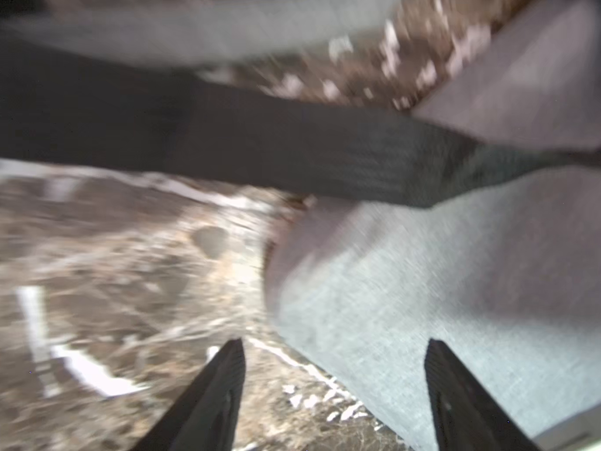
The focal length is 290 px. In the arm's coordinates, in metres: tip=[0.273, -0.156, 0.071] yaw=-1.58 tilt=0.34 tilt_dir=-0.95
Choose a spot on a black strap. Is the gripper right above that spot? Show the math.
Black strap: pixel (22, 100)
Spot straight below the gripper: (317, 298)
Offset right in the picture ≈ -0.088 m
Offset up in the picture ≈ 0.074 m
Picture right, in the arm's axes = (cos(yaw), sin(yaw)) = (cos(-1.58), sin(-1.58)) = (-0.009, -1.000)
Picture up, in the arm's axes = (-sin(yaw), cos(yaw)) = (1.000, -0.009)
Move = offset right × picture right + offset up × picture up = -0.088 × (-0.009, -1.000) + 0.074 × (1.000, -0.009) = (0.075, 0.087) m
Goal = tip + move = (0.273, -0.156) + (0.075, 0.087) = (0.348, -0.069) m
Distance to move = √(0.075² + 0.087²) = 0.115 m
Lined up (within 0.02 m)? 0.115 ≥ 0.02, so no
